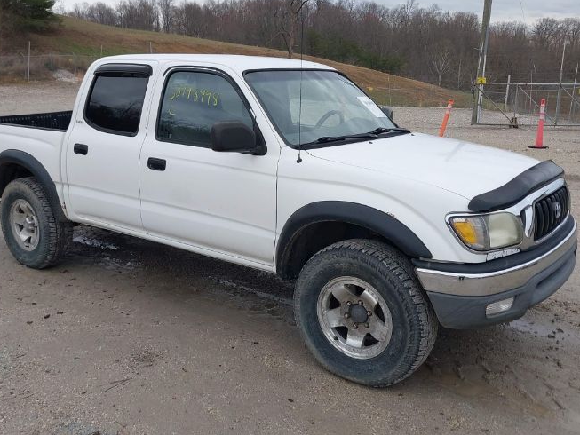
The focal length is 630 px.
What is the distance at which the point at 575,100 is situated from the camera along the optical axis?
23.5 meters

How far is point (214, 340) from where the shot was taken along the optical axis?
14.9ft

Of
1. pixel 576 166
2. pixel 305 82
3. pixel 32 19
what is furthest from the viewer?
pixel 32 19

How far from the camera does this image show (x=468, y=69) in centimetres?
7078

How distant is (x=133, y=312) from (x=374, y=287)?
217 cm

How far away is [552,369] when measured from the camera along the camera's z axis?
4.15 meters

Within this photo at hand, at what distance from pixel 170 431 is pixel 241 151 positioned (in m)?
1.81

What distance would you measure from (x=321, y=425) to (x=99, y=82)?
349cm

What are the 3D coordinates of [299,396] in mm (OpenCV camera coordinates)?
(58, 1080, 3818)

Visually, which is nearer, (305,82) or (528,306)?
(528,306)

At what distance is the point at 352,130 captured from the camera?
470 centimetres

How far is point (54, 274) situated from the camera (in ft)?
19.3

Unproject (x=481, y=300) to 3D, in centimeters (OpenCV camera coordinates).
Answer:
(105, 46, 350)

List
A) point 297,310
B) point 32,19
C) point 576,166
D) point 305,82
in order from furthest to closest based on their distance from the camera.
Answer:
point 32,19 → point 576,166 → point 305,82 → point 297,310

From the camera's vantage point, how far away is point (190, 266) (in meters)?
6.11

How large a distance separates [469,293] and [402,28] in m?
76.9

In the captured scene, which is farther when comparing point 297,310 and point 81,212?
point 81,212

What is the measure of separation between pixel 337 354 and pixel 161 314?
64.5 inches

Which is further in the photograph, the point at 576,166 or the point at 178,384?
the point at 576,166

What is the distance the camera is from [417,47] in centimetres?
7626

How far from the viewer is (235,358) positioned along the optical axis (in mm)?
4291

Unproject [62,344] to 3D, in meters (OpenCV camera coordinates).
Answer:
(-1.61, 0.89, 4.44)

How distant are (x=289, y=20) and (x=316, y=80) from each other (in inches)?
344
